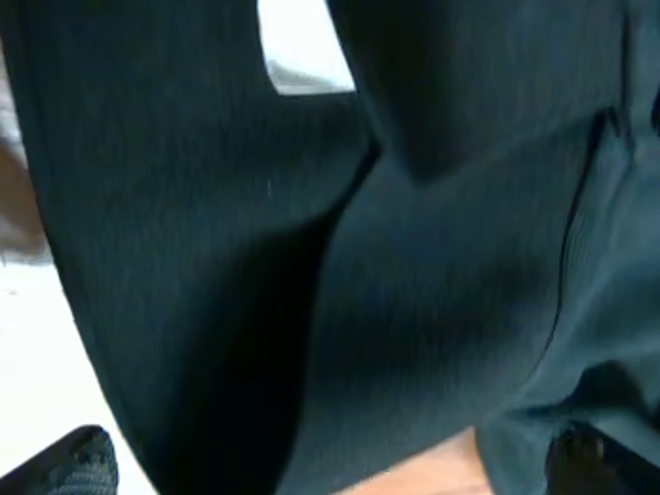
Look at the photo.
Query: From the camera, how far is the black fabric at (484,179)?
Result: 13.7 centimeters
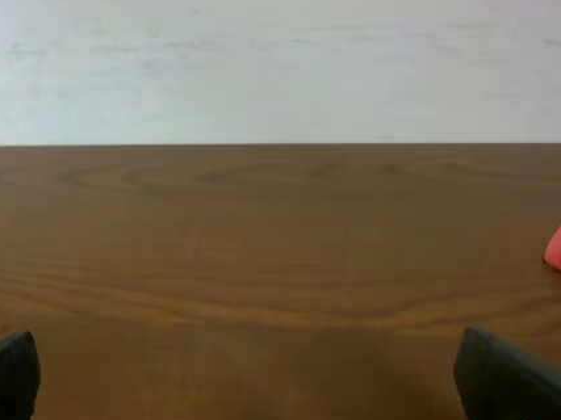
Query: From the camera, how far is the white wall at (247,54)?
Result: 55.3 centimeters
